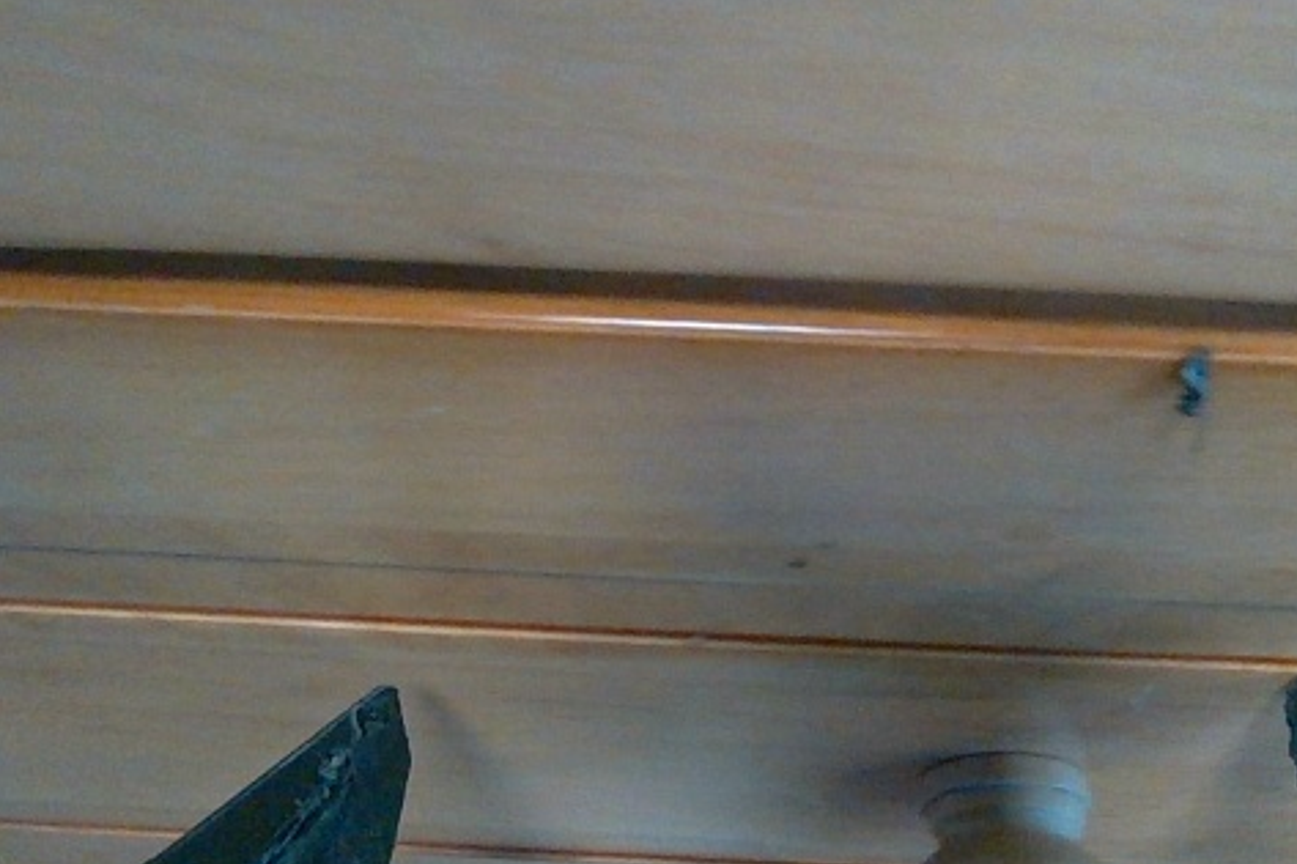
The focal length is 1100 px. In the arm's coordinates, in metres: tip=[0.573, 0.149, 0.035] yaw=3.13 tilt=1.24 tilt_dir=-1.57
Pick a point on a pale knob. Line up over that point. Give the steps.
Pale knob: pixel (1013, 862)
Where the gripper would land: (828, 716)
Gap right in the image ~ 0.018 m
Gap up in the image ~ -0.008 m
Image right, in the arm's axes = (cos(yaw), sin(yaw)) = (cos(3.13), sin(3.13)) = (-1.000, 0.012)
Image up, in the arm's axes = (-sin(yaw), cos(yaw)) = (-0.012, -1.000)
Move = gap right * image right + gap up * image up = 0.018 * (-1.000, 0.012) + (-0.008) * (-0.012, -1.000) = (-0.018, 0.008) m
New position = tip + move = (0.573, 0.149) + (-0.018, 0.008) = (0.555, 0.157) m
Distance to move = sqrt((-0.018)**2 + 0.008**2) = 0.01970 m
Lined up to begin with (within 0.02 m)? 0.01970 < 0.02, so yes
